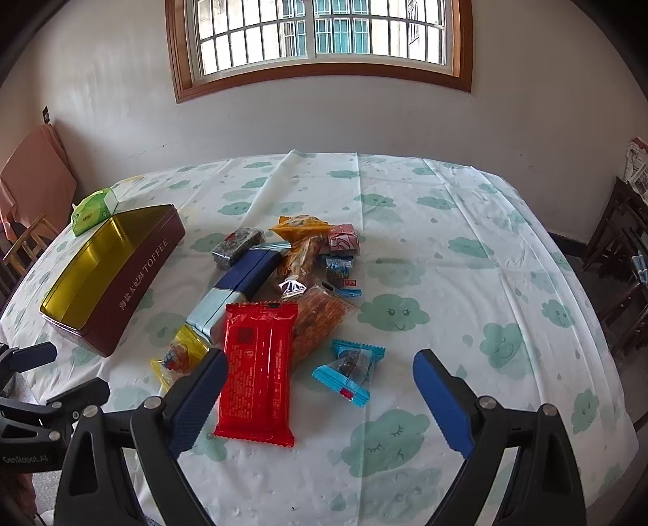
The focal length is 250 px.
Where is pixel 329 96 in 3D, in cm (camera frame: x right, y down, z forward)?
(4.8, -86.1, 93.7)

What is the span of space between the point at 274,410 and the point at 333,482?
0.069 meters

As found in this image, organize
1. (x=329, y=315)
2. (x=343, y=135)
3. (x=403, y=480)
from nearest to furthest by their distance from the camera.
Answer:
1. (x=403, y=480)
2. (x=329, y=315)
3. (x=343, y=135)

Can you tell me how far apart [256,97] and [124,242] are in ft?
3.413

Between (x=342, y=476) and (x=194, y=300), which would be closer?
(x=342, y=476)

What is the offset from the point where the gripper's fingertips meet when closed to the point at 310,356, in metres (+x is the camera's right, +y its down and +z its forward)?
(-0.008, 0.028, 0.074)

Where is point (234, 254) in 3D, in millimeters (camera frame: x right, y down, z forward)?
(-93, -28, 262)

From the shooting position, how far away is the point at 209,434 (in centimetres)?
15.4

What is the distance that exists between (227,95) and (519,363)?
146.1 cm

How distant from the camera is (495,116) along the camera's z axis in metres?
0.805

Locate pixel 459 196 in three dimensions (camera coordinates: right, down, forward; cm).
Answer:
(26.5, -15.9, 39.8)

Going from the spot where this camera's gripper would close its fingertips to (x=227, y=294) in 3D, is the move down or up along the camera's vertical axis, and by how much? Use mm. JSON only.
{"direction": "up", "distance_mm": 23}

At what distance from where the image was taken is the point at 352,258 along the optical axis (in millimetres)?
269

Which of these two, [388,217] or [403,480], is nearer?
[403,480]

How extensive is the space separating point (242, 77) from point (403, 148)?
2.923ft

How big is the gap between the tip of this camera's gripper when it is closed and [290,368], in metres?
0.062

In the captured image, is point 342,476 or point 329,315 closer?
point 342,476

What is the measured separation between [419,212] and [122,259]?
48.7cm

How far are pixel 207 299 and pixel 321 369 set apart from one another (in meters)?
0.133

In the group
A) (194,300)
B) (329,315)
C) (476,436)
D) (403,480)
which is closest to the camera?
(476,436)

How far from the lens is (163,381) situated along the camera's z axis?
0.176 m

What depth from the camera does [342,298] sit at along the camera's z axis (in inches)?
8.85

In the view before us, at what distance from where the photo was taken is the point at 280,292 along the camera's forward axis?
9.12 inches

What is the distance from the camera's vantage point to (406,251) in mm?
291

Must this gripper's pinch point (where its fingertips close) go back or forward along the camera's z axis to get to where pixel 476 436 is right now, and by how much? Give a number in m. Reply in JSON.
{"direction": "back", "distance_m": 0.074}

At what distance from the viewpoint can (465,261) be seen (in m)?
0.275

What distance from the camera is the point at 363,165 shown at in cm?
49.3
